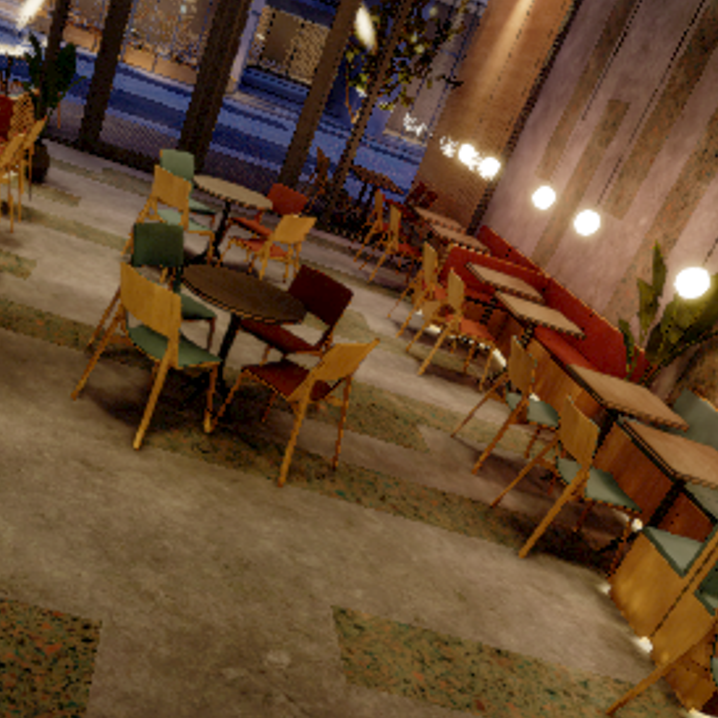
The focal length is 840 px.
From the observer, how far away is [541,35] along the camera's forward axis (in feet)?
40.2

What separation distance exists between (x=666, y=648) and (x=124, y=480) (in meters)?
2.84

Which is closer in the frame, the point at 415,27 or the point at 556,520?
the point at 556,520

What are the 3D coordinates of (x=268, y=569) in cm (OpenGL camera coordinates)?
(-43, -98, -376)

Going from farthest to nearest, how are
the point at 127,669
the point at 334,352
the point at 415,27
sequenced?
the point at 415,27 → the point at 334,352 → the point at 127,669

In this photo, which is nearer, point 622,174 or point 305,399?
point 305,399

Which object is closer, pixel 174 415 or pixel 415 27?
pixel 174 415

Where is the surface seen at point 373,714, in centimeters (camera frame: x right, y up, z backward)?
(4, -138, -316)

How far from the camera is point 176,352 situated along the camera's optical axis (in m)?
4.28

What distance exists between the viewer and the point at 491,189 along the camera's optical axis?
39.4 ft

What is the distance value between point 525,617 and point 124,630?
2173mm

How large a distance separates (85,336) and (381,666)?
10.1ft

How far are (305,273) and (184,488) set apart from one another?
6.66 ft

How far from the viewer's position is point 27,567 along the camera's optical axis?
3087 mm

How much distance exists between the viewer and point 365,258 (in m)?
11.2

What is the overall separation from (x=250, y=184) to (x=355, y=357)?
358 inches

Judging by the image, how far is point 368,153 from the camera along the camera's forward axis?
29678 mm

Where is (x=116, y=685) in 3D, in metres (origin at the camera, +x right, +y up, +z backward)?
(-0.85, -1.14, -2.73)

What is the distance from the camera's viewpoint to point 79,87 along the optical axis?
19.4m

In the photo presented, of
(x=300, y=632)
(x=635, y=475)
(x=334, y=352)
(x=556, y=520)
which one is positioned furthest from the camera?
(x=635, y=475)

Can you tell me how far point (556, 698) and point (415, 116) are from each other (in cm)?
4154

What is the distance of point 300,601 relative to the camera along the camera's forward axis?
3640 mm

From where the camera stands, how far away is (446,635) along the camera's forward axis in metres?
3.87
